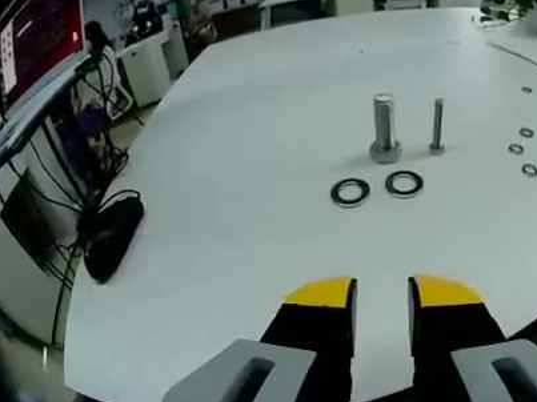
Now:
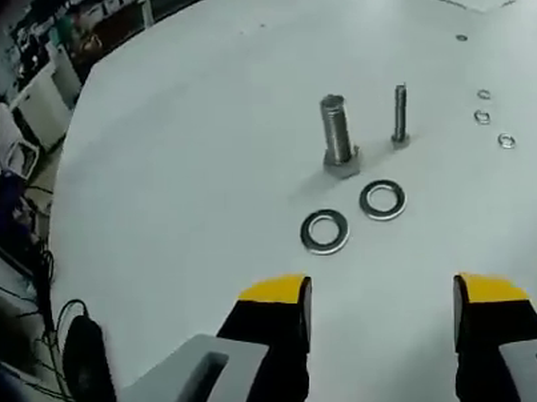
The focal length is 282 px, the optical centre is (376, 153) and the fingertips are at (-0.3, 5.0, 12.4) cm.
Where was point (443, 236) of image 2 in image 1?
[441, 223]
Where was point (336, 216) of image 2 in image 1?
[363, 185]
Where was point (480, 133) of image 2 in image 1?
[509, 160]
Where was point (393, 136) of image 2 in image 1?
[431, 144]
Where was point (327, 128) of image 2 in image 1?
[376, 120]
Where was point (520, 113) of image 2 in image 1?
out of view
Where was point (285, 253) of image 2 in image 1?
[313, 201]
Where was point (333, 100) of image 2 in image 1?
[383, 97]
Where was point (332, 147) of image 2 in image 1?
[378, 137]
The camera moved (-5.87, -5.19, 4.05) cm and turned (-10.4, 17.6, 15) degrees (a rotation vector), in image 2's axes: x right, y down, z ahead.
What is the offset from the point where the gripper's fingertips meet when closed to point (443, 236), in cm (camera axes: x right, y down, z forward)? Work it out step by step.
Same point in image 1: (441, 223)
Lens distortion: small
With the camera's turn undone = (441, 223) rotated by (10.4, -17.6, -15) degrees = (362, 162)
Shift in x = 362 − 443 = -81 px
Pixels from centre = 362 − 376 = -14 px
Depth = (focal length × move right − pixels from centre × move ahead) ÷ shift = (282 × (-5.87) − (-14) × 4.05) ÷ (-81) = (-1655.34 − (-56.7)) ÷ (-81) = -1598.64 ÷ (-81) = 19.7 cm
Right of the camera ≈ 4.9 cm
Down from the camera ≈ 6.1 cm
Offset = (right, down, depth) − fingertips = (4.9, 6.1, 19.7) − (-0.3, 5.0, 12.4) = (5.2, 1.1, 7.3) cm
Would closing now pinch that exact spot? no
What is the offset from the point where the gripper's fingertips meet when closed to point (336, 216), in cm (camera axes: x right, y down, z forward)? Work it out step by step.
Same point in image 1: (363, 185)
Lens distortion: small
With the camera's turn undone = (363, 185) rotated by (10.4, -17.6, -15) degrees = (276, 148)
Shift in y = 148 − 216 = -68 px
Pixels from centre = 148 − 153 = -5 px
Depth = (focal length × move down − pixels from centre × move ahead) ÷ shift = (282 × (-5.19) − (-5) × 4.05) ÷ (-68) = (-1463.58 − (-20.25)) ÷ (-68) = -1443.33 ÷ (-68) = 21.2 cm
Right of the camera ≈ -3.1 cm
Down from the camera ≈ 4.9 cm
Offset = (right, down, depth) − fingertips = (-3.1, 4.9, 21.2) − (-0.3, 5.0, 12.4) = (-2.8, -0.1, 8.8) cm
Would closing now pinch that exact spot? no
